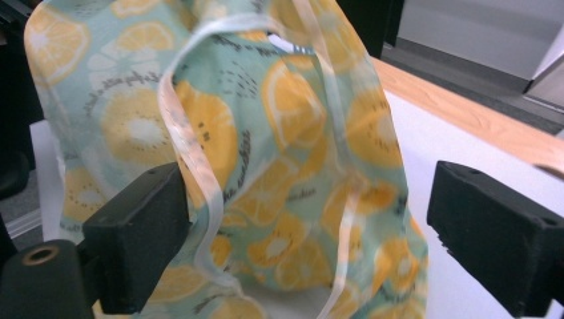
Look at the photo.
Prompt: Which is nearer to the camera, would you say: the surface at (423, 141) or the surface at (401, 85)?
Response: surface at (423, 141)

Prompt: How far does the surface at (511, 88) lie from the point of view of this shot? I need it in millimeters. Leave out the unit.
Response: 1484

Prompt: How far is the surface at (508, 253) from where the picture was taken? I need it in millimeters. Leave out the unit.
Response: 69

